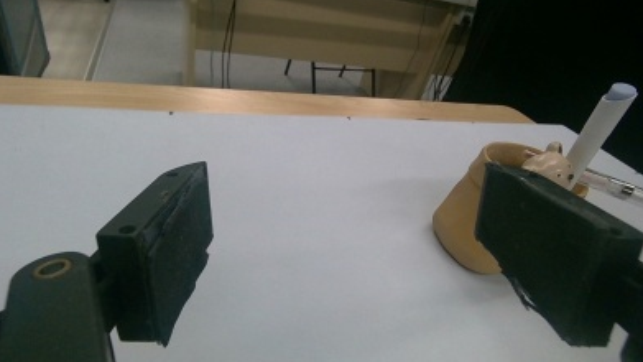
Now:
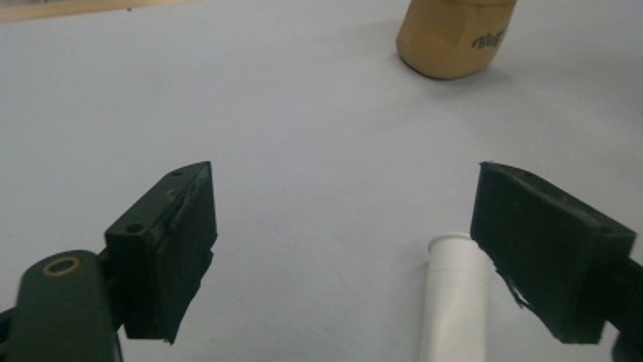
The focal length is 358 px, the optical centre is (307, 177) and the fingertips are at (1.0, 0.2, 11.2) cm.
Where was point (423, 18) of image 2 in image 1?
[468, 210]
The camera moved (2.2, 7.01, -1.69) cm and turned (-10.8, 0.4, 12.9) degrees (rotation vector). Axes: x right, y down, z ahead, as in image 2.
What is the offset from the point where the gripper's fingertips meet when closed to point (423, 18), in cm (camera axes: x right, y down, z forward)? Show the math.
In image 1: (468, 210)
Lens distortion: small
Without the rotation = (468, 210) rotated by (10.8, -0.4, -12.9) degrees = (462, 106)
Shift in y = 106 - 18 = 88 px
Pixels from centre = 106 - 177 = -71 px
Depth = (focal length · move down - pixels from centre · move ahead) / shift = (358 · 7.01 - (-71) · (-1.69)) / 88 = (2509.58 - 119.99) / 88 = 2389.59 / 88 = 27.2 cm
Right of the camera = (x - centre x) · depth / focal length = (423 - 307) · 27.2 / 358 = 8.8 cm
Down from the camera = (y - centre y) · depth / focal length = (18 - 177) · 27.2 / 358 = -12.1 cm
Offset = (right, down, depth) - fingertips = (8.8, -12.1, 27.2) - (1.0, 0.2, 11.2) = (7.8, -12.3, 16.0) cm
Would closing now pinch that exact spot? no
